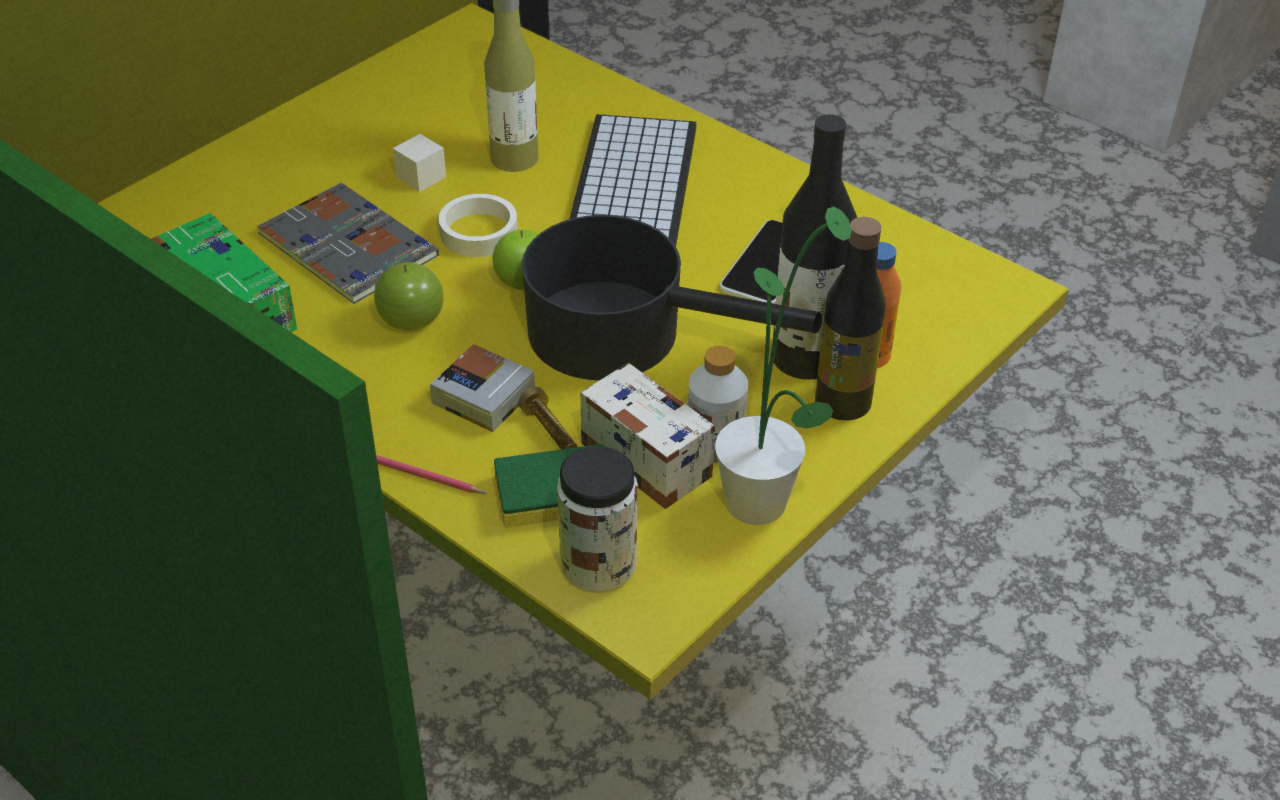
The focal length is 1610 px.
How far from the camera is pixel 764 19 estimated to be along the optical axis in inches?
142.28

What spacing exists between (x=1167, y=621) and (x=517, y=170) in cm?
117.1

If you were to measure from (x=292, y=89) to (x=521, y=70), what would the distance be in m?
0.373

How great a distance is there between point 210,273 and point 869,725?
1094mm

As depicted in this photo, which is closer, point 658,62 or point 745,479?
point 745,479

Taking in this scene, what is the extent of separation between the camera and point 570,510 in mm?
1446

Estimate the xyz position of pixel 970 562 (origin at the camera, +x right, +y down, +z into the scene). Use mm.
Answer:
(503, 247, 2456)

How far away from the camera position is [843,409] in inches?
65.99

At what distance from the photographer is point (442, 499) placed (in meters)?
1.601

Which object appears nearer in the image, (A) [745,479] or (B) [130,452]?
(B) [130,452]

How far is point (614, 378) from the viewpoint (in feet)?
5.325

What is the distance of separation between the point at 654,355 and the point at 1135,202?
1713 mm

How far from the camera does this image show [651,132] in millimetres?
2039

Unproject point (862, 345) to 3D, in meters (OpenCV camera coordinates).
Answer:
(0.223, -0.055, 1.616)

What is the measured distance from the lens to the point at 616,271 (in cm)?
183.2

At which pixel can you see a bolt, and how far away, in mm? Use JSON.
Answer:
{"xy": [539, 408], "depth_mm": 1666}

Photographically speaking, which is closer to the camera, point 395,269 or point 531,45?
point 395,269

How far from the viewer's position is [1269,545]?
248.5 cm

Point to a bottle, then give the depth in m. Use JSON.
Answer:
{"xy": [853, 327], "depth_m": 1.599}
